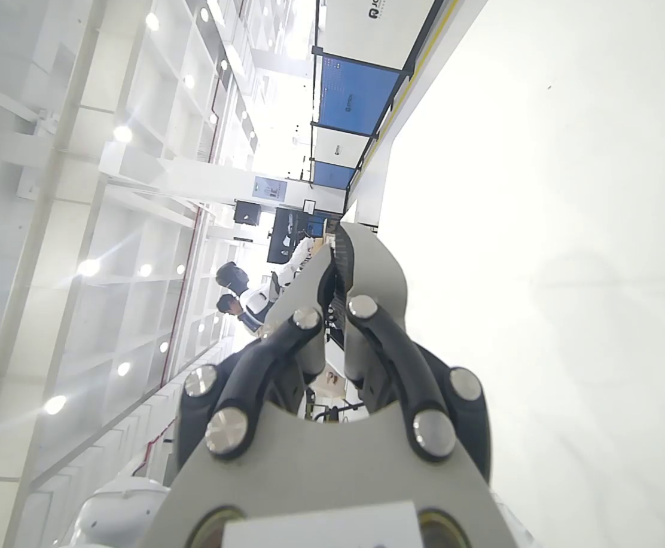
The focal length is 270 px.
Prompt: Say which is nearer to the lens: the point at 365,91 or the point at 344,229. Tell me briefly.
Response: Pretty sure it's the point at 344,229.

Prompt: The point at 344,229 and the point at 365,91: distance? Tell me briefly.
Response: Just about 2.85 m.

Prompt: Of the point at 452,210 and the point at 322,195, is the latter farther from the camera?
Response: Yep

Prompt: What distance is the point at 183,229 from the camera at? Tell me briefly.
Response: The depth is 4.91 m.

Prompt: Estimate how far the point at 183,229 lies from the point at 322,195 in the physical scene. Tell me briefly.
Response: Estimated: 2.64 m.

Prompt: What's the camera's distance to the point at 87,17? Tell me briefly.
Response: 2.72 m.

